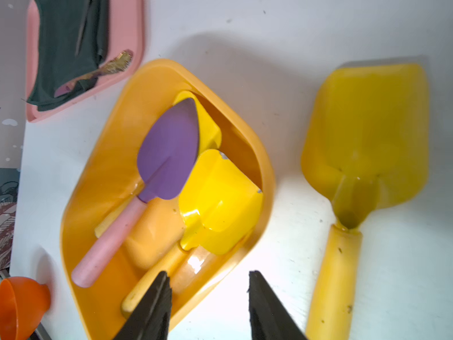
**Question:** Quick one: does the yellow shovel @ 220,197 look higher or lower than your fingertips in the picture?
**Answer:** higher

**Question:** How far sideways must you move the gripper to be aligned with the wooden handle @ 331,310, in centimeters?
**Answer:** 7.6 centimeters right

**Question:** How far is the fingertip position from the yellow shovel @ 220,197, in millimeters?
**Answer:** ~63 millimeters

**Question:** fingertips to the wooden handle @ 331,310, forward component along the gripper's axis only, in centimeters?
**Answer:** ~0.9 centimeters

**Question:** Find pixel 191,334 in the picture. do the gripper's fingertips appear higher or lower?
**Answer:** higher

